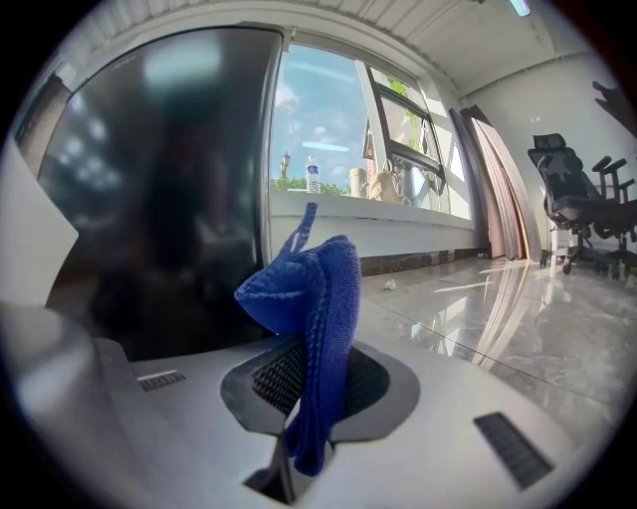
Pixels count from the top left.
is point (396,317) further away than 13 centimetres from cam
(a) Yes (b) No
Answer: (a)
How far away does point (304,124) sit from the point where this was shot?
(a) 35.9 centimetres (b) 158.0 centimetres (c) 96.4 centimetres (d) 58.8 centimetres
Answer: (c)
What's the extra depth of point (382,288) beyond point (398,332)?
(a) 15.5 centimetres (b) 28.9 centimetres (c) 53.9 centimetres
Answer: (b)
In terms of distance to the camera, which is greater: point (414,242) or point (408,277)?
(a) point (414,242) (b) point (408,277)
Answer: (a)
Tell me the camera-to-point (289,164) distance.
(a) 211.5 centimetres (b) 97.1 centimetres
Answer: (b)
